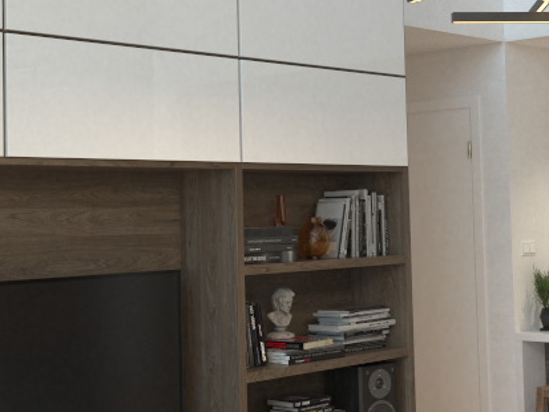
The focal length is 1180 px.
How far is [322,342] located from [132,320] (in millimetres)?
871

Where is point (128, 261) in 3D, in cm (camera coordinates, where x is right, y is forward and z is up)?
(-54, 438, -20)

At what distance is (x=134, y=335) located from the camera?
13.9 ft

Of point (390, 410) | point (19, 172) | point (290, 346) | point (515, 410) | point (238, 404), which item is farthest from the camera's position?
point (515, 410)

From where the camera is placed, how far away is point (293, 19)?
15.0 feet

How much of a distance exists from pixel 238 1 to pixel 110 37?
63cm

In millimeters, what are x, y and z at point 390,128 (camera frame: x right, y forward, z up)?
(491, 4977, 330)

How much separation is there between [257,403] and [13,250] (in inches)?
51.6

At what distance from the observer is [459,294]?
6.48 m

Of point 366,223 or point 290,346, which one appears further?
point 366,223

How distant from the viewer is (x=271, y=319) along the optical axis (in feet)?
15.8

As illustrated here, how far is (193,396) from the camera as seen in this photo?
14.8 ft

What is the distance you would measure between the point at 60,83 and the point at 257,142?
0.90 m

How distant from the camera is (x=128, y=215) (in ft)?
14.4

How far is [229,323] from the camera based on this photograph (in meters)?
4.38

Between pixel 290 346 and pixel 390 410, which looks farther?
pixel 390 410

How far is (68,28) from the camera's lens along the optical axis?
3810 millimetres

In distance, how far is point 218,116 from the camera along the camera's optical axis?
4272 millimetres

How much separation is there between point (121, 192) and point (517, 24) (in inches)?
108

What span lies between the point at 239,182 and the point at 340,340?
920 millimetres

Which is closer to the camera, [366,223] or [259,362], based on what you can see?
[259,362]

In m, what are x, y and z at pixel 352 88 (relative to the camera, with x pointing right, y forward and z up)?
(0.32, 4.81, 0.48)

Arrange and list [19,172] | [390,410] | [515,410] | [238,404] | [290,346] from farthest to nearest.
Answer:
1. [515,410]
2. [390,410]
3. [290,346]
4. [238,404]
5. [19,172]
